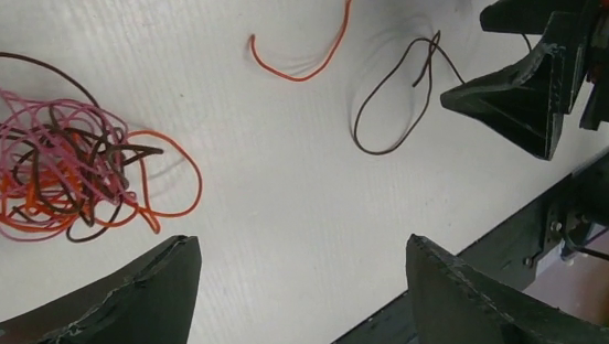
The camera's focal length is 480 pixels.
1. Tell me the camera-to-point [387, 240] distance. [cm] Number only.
38.9
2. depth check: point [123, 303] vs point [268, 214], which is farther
point [268, 214]
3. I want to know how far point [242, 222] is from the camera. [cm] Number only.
29.6
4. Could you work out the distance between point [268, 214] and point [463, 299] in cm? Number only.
21.8
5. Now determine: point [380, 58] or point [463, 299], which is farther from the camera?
point [380, 58]
